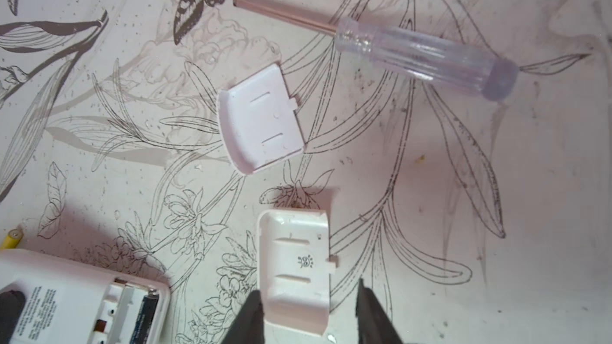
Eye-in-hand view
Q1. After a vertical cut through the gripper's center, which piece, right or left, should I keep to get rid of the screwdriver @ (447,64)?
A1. Left.

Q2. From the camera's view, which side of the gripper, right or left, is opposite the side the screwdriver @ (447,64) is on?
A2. Left.

